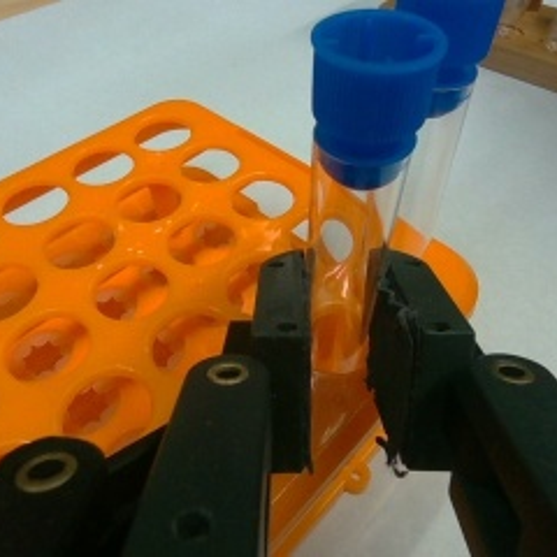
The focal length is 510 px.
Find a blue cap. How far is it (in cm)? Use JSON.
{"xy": [379, 47], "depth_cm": 5.6}
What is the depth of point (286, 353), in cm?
7.4
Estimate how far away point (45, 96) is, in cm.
26.4
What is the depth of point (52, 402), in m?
0.103
